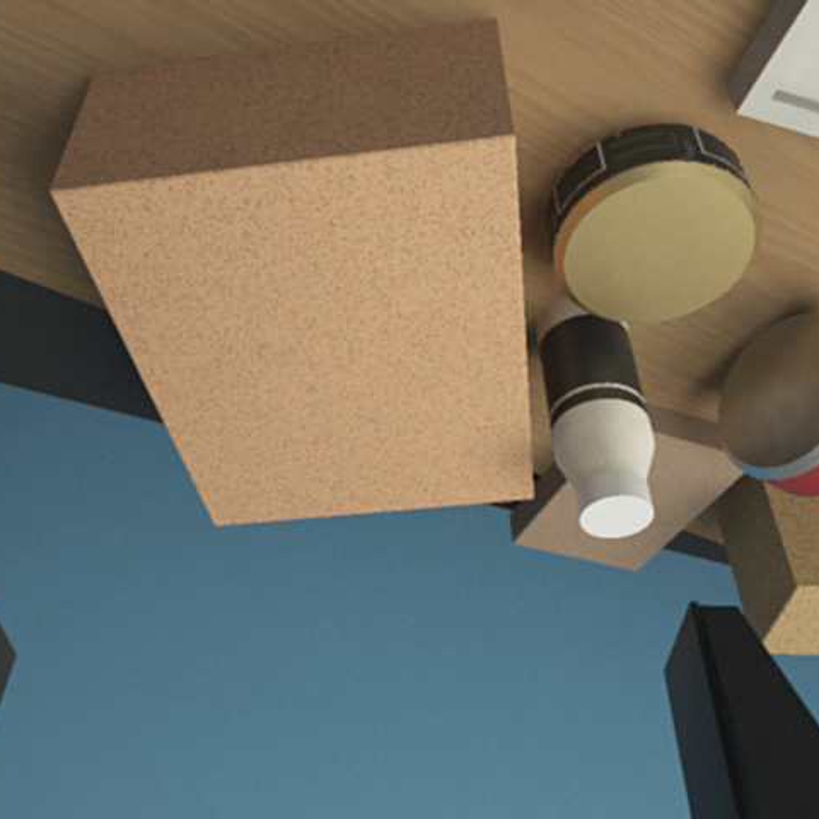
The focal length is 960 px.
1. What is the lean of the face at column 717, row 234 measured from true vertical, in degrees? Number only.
90
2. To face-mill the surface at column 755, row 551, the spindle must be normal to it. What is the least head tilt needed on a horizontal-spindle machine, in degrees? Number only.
0
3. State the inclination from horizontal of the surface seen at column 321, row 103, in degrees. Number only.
90
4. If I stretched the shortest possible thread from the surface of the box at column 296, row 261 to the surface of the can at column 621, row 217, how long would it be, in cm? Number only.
1.6
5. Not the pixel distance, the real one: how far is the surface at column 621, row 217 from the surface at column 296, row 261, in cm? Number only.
13.3
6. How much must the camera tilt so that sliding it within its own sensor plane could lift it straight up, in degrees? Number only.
41
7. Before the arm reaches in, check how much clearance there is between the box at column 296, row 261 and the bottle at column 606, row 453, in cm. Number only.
1.0
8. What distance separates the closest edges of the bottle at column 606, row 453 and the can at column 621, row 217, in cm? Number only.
1.1
